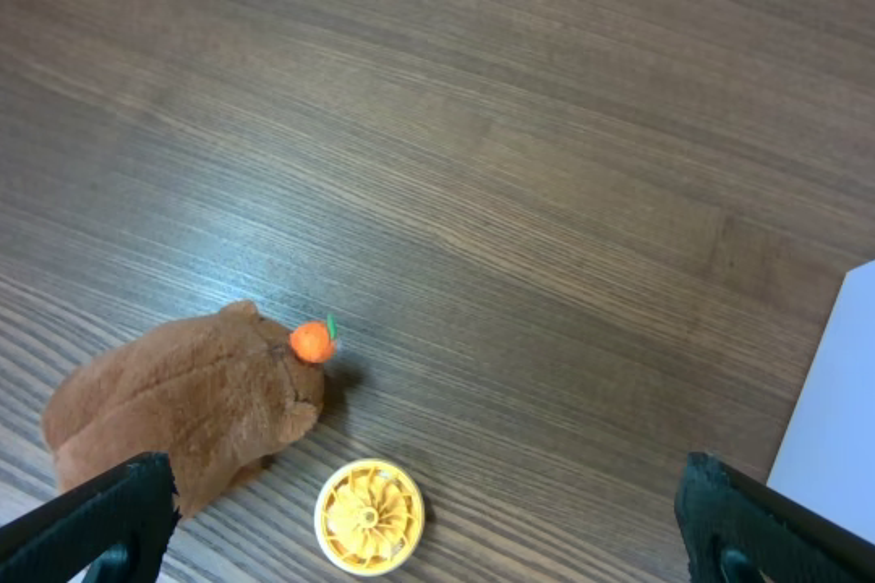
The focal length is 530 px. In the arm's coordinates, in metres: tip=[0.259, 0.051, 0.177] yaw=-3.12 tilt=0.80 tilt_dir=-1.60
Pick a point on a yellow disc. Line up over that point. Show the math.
Yellow disc: at (368, 519)
Spot straight below the gripper: (408, 480)
Offset right in the image ≈ -0.018 m
Offset up in the image ≈ -0.017 m
Image right, in the arm's axes = (cos(yaw), sin(yaw)) = (cos(-3.12), sin(-3.12)) = (-1.000, -0.022)
Image up, in the arm's axes = (-sin(yaw), cos(yaw)) = (0.022, -1.000)
Move = offset right · image right + offset up · image up = -0.018 · (-1.000, -0.022) + (-0.017) · (0.022, -1.000) = (0.018, 0.017) m
Target = tip + move = (0.259, 0.051) + (0.018, 0.017) = (0.277, 0.068) m
Length of the move = √(0.018² + 0.017²) = 0.025 m
Already lined up (within 0.02 m)? 0.025 ≥ 0.02, so no
